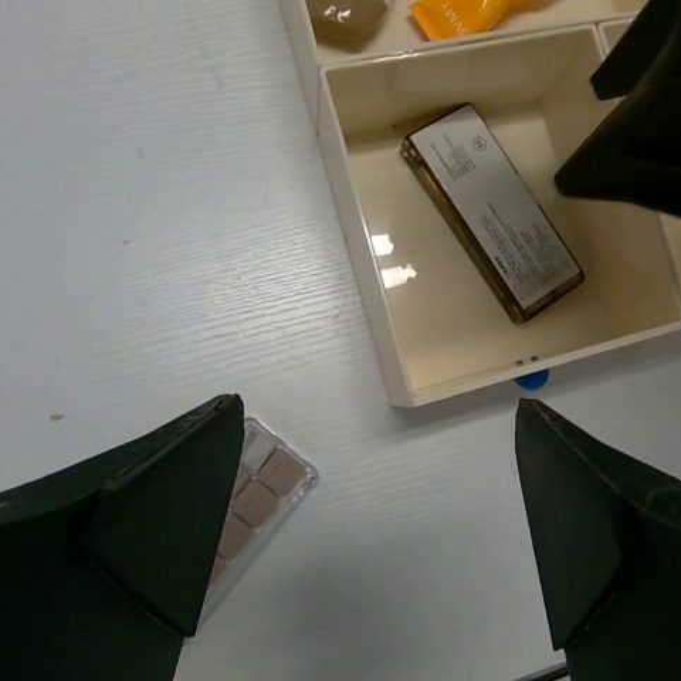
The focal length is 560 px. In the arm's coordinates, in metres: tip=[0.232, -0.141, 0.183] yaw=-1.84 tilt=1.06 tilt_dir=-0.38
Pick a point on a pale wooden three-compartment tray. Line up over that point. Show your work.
Pale wooden three-compartment tray: pixel (664, 275)
Where the gripper would land: (329, 423)
Offset right in the picture ~ 0.164 m
Offset up in the picture ~ 0.075 m
Picture right, in the arm's axes = (cos(yaw), sin(yaw)) = (cos(-1.84), sin(-1.84)) = (-0.266, -0.964)
Picture up, in the arm's axes = (-sin(yaw), cos(yaw)) = (0.964, -0.266)
Move = offset right * picture right + offset up * picture up = 0.164 * (-0.266, -0.964) + 0.075 * (0.964, -0.266) = (0.029, -0.178) m
Goal = tip + move = (0.232, -0.141) + (0.029, -0.178) = (0.261, -0.319) m
Distance to move = sqrt(0.029**2 + (-0.178)**2) = 0.180 m
Already lined up (within 0.02 m)? 0.180 >= 0.02, so no
